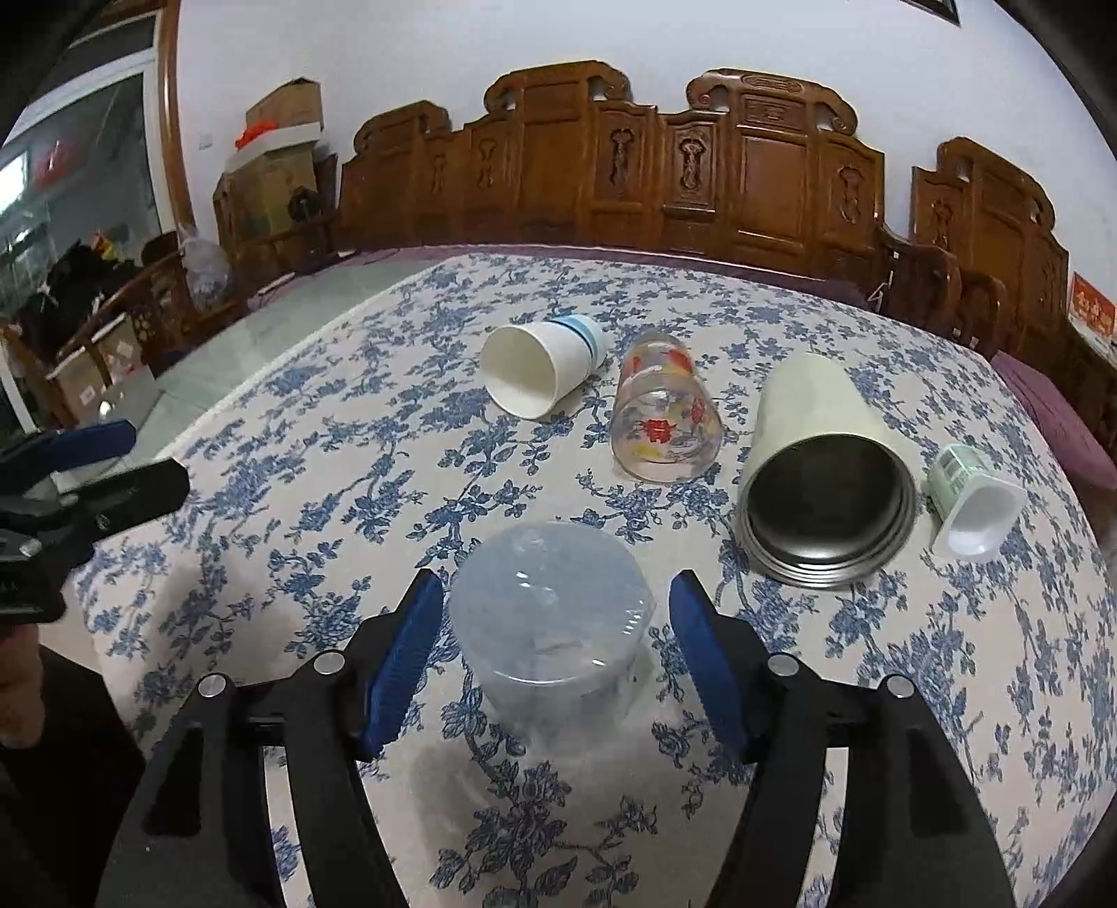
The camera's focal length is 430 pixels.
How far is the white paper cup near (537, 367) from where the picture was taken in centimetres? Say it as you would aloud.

twenty-nine centimetres

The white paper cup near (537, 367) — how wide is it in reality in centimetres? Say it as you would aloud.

six centimetres

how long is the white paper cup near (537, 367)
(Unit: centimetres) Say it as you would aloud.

ten centimetres

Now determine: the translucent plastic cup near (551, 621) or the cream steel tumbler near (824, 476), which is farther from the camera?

the cream steel tumbler

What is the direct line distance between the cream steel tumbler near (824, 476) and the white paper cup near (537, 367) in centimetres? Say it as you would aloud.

twenty centimetres

